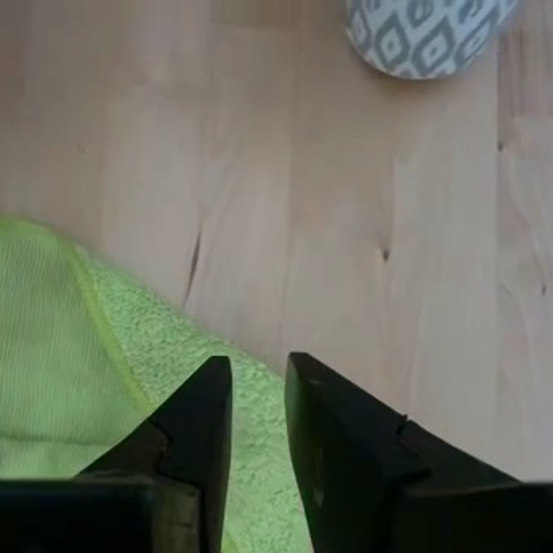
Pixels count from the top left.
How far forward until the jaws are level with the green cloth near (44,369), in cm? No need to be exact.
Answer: 11 centimetres
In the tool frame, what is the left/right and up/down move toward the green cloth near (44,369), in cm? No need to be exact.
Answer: left: 8 centimetres; down: 6 centimetres
